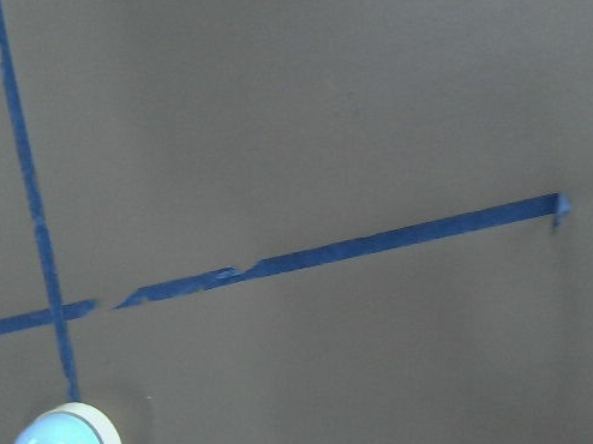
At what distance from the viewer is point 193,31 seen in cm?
34.0

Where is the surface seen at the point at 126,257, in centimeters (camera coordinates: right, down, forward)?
(-10.6, 2.2, 35.0)

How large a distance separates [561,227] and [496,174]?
0.140 ft

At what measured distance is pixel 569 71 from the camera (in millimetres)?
283

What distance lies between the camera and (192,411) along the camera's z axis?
0.336 meters

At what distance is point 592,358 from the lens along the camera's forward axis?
278 millimetres

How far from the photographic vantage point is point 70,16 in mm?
363

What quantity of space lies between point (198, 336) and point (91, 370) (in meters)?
0.078

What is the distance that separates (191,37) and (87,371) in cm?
21.9

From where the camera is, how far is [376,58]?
310 mm

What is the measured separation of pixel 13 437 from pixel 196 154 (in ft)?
0.748

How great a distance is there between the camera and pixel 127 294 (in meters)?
0.350

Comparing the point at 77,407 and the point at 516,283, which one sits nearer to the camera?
the point at 516,283

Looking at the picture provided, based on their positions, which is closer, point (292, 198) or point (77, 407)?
point (292, 198)

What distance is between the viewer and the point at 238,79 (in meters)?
0.332

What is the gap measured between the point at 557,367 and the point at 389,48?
19.3cm

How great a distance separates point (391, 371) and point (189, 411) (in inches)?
5.01

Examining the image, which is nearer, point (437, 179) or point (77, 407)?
point (437, 179)

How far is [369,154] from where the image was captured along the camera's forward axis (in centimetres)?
31.0

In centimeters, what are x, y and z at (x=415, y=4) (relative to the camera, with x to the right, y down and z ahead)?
(6.5, -11.8, 30.5)

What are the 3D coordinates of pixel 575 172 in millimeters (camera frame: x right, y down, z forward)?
(143, -26, 282)
